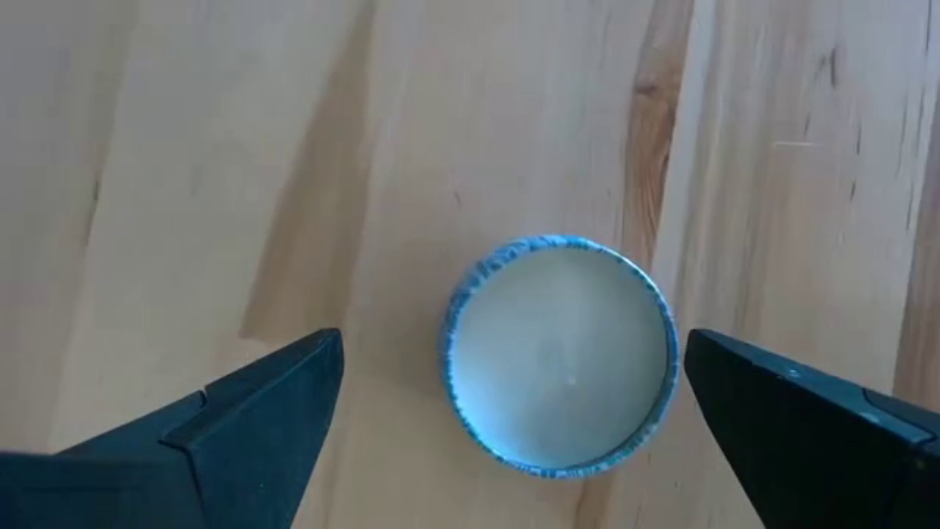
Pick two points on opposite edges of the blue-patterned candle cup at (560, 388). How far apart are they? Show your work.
True size ≈ 5.9 cm
Endpoints: (560, 235), (560, 478)
Size in the image = 478 - 235 = 243 px
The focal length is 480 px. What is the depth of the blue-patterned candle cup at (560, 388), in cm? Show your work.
Distance = focal length * true size / size in the image = 480 * 5.9 / 243 = 11.7 cm
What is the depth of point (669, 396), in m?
0.115
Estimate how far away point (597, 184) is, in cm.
15.2
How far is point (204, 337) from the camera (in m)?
0.144
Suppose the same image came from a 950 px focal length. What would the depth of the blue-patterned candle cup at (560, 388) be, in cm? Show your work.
Distance = focal length * true size / size in the image = 950 * 5.9 / 243 = 23.1 cm
